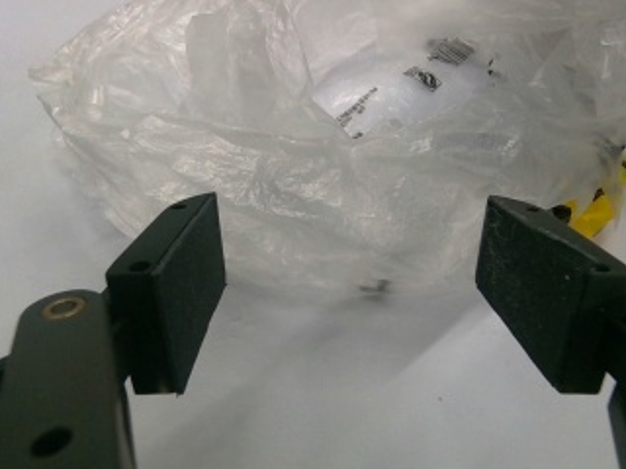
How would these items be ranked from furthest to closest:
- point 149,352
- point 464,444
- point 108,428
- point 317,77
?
point 317,77
point 464,444
point 149,352
point 108,428

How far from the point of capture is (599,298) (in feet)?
0.23

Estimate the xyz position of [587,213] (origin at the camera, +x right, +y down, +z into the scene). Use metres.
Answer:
(0.122, -0.009, 0.184)

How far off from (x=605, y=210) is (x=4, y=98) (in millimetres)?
298

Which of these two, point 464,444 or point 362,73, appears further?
point 362,73

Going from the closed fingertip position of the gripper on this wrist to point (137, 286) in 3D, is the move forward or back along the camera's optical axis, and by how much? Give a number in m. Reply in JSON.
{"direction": "back", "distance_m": 0.035}

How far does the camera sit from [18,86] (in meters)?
0.23

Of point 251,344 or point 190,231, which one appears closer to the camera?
point 190,231

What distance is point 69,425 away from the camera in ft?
0.16

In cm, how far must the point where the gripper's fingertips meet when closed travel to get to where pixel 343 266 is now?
5.4

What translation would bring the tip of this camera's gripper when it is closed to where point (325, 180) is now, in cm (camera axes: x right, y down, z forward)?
(-0.3, -1.5, 4.8)

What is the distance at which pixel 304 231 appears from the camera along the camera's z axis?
0.16 m

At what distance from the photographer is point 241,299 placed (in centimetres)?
16.3

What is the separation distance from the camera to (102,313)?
7.0 centimetres

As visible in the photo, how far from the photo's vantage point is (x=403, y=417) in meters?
0.14

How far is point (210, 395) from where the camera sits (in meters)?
0.14

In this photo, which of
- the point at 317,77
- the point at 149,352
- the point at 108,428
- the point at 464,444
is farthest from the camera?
the point at 317,77

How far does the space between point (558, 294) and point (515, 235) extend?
1.7 centimetres

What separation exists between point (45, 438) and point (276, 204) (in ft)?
0.37

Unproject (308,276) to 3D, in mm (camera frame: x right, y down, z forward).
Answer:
(-2, 16, 161)

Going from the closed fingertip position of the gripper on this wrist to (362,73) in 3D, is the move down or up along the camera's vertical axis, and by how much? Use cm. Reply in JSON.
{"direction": "up", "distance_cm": 9.2}

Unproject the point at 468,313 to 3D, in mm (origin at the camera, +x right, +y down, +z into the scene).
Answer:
(62, 32, 168)

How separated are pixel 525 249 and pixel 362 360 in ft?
0.27

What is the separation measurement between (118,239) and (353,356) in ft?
0.34

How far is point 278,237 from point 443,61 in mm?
180

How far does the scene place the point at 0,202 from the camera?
0.592 feet

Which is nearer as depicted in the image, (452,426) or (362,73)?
(452,426)
